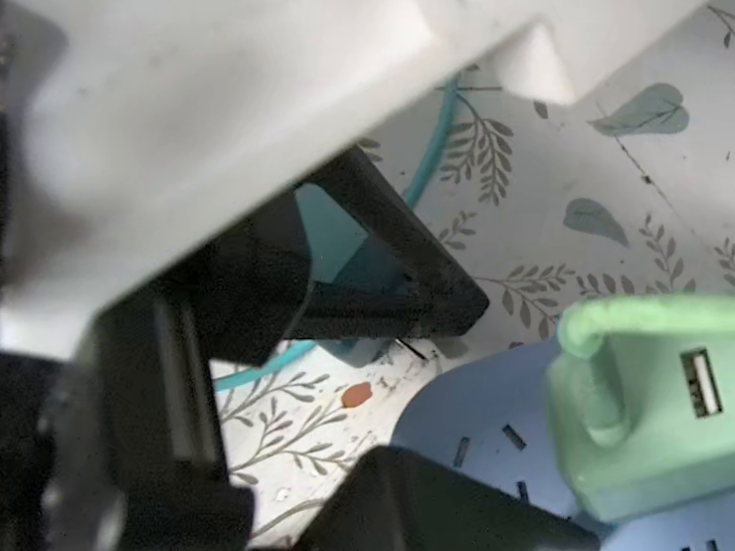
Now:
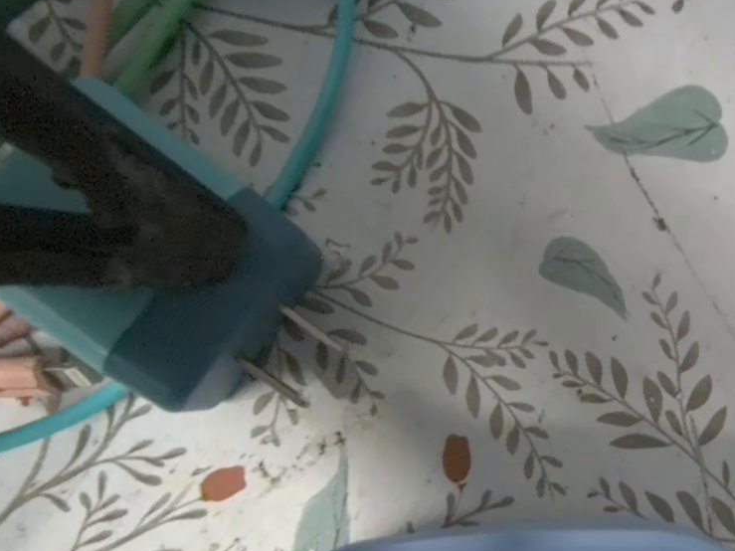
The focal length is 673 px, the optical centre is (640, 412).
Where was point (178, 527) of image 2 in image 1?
[328, 428]
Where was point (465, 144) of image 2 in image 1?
[503, 145]
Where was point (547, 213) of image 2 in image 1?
[565, 183]
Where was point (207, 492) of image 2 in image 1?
[346, 402]
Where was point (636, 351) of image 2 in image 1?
[638, 269]
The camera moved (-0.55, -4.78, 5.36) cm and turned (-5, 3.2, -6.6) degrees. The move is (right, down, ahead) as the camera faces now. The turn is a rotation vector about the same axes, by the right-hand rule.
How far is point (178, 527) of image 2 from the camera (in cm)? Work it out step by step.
In image 1: (328, 428)
Lens distortion: small
Corrected for the turn = (328, 428) rotated by (5, -3.2, 6.6) degrees = (283, 330)
Shift in y = 330 - 527 = -197 px
Pixels from centre = 330 - 412 = -82 px
Depth = (focal length * move down - pixels from centre * move ahead) / shift = (673 * (-4.78) - (-82) * 5.36) / (-197) = (-3216.94 - (-439.52)) / (-197) = -2777.42 / (-197) = 14.1 cm
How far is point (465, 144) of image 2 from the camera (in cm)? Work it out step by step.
In image 1: (503, 145)
Lens distortion: small, but non-square pixels can throw off triangulation
Depth by eye ~ 15.7 cm
